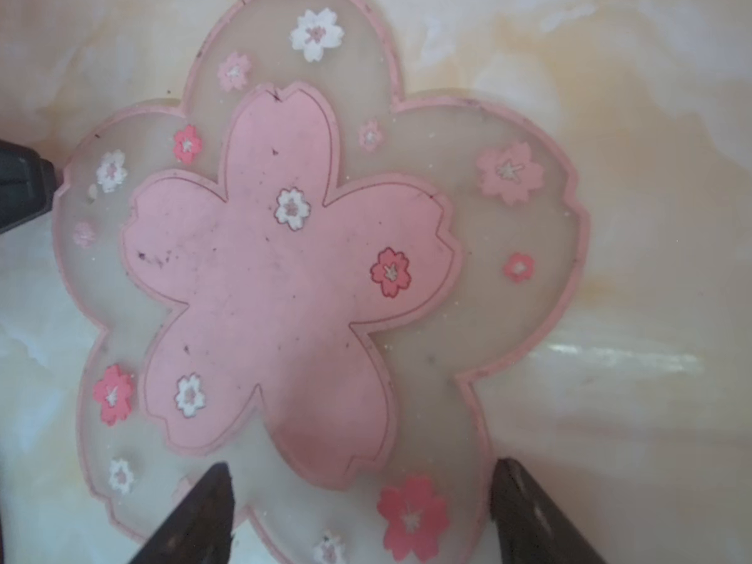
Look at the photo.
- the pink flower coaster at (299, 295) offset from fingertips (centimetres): left by 2 / up by 2 / forward by 4
